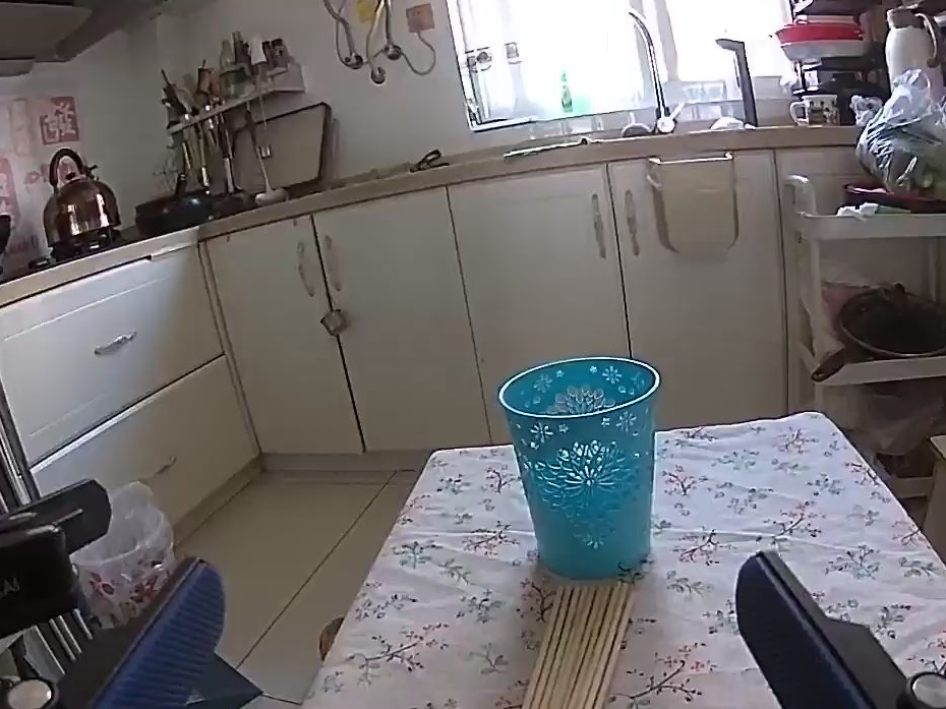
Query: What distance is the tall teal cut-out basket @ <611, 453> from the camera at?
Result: About 18.0 inches
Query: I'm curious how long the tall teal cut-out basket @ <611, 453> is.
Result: About 7.6 inches
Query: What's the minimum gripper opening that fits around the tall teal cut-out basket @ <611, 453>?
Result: About 4.2 inches
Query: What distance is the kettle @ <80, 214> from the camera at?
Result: About 55.7 inches
